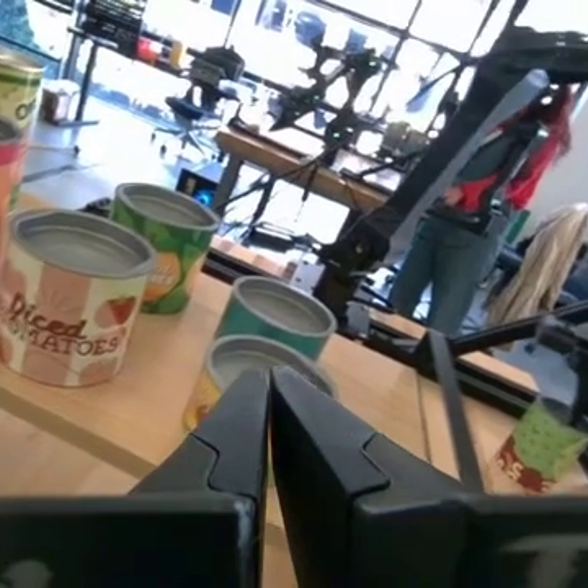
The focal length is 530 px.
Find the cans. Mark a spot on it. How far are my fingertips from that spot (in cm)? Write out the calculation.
Where the fingertips would meet: at (266, 391), depth ≈ 11.0 cm
Cans: at (69, 294), depth ≈ 21.2 cm
Ahead = object depth − fingertip depth = 21.2 − 11.0 = 10.2 cm
Right of the fingertips ≈ -6.9 cm
Down from the fingertips ≈ -2.1 cm
Total distance = √(ahead² + right² + down²) = √(10.2² + (-6.9)² + (-2.1)²) = 12.5 cm
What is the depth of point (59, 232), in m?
0.244
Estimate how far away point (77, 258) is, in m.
0.231
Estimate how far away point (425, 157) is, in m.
0.639
